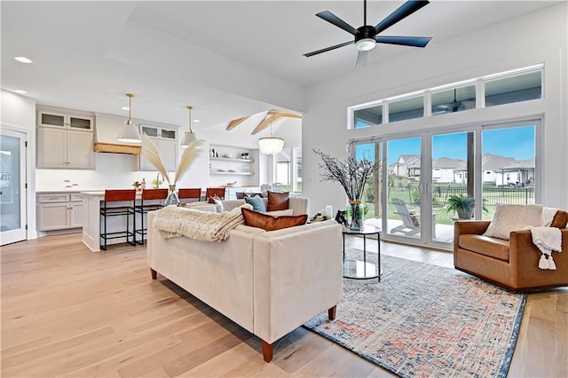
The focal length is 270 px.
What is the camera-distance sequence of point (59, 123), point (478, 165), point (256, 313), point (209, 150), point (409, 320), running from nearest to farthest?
point (256, 313), point (409, 320), point (478, 165), point (59, 123), point (209, 150)

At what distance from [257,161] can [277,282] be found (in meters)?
8.95

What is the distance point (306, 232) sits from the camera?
1918 mm

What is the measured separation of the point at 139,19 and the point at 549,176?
18.6 feet

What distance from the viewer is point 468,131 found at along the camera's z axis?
424 cm

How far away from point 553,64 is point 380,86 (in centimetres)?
232

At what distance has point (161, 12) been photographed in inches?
133

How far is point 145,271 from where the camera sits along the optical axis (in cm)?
345

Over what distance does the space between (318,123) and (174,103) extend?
3.03 m

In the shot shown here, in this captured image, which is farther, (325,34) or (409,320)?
(325,34)

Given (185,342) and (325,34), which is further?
(325,34)

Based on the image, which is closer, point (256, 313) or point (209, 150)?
point (256, 313)

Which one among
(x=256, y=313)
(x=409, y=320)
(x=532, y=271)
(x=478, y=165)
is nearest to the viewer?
(x=256, y=313)

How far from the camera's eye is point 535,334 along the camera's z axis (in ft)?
6.58

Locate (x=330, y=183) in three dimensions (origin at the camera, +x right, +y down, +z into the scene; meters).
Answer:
(1.01, -0.13, 5.90)

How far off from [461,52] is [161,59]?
14.8ft

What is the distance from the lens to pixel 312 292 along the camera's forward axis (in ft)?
6.44

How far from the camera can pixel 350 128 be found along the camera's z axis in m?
5.62

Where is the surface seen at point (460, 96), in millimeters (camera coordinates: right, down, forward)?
(2812, -1481, 4344)

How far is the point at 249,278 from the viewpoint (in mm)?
1780

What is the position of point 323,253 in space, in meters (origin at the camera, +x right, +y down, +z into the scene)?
(0.30, 0.48, 2.05)

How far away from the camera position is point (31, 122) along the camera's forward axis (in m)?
5.26

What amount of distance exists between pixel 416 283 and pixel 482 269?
75 centimetres
